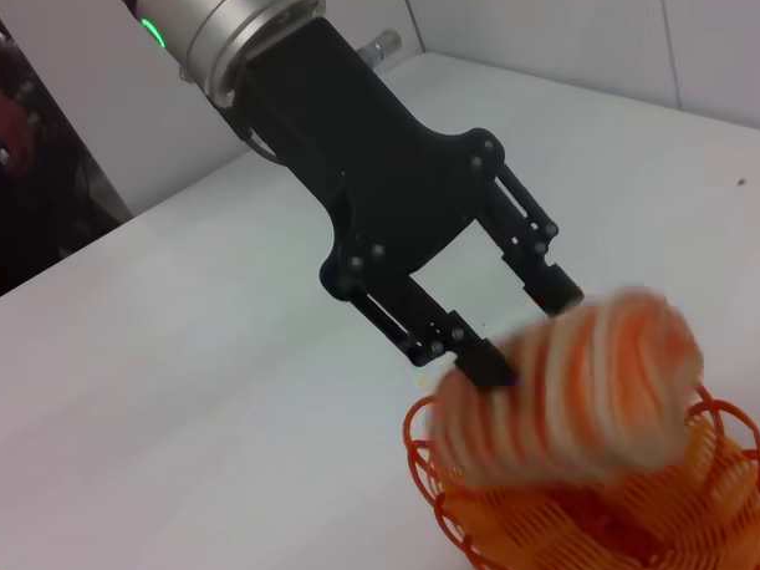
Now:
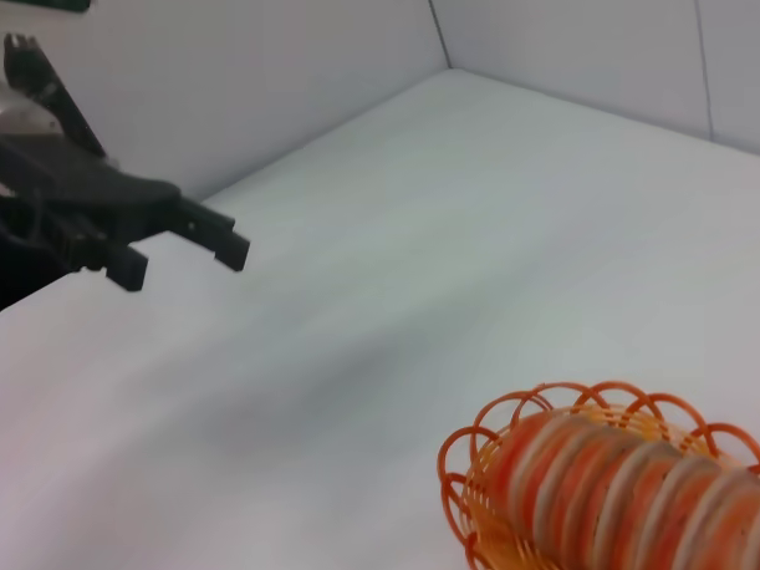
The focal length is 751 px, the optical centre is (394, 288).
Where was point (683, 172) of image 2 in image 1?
[652, 142]
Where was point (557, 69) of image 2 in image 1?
[530, 46]
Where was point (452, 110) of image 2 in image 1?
[428, 91]
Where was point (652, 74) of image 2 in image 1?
[620, 47]
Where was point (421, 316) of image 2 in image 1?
hidden
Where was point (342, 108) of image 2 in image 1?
hidden
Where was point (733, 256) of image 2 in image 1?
[700, 220]
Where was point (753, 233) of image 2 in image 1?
[719, 197]
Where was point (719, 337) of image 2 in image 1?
[687, 297]
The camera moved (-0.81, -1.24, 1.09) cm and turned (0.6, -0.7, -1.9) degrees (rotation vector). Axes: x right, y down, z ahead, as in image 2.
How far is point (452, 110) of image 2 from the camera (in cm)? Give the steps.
In image 1: (428, 91)
Lens distortion: small
Corrected for the turn = (428, 91) rotated by (-0.6, 0.7, 1.9) degrees = (443, 101)
Disparity in x = 443 - 452 = -9 px, too small to triangulate
Depth by eye ≈ 84.3 cm
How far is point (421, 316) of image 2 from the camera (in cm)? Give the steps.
In image 1: hidden, so can't triangulate
Depth by eye ≈ 56.1 cm
